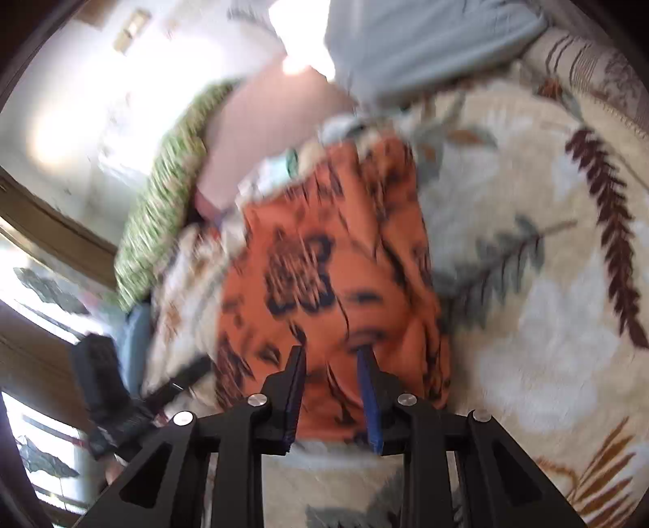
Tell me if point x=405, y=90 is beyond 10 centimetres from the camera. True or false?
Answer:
True
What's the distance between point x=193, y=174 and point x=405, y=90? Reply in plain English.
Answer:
Between point x=193, y=174 and point x=405, y=90, the distance is 47 centimetres.
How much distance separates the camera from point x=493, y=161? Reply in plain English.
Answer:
From where the picture was taken, point x=493, y=161 is about 17 centimetres away.
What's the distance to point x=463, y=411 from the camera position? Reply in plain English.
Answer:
As far as I can tell, point x=463, y=411 is 12 centimetres from the camera.
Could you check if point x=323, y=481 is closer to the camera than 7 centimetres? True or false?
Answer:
False
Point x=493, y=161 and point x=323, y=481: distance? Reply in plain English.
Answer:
distance from point x=493, y=161 to point x=323, y=481 is roughly 31 centimetres
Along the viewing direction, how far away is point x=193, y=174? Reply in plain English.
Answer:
Point x=193, y=174 lies at roughly 47 centimetres from the camera.
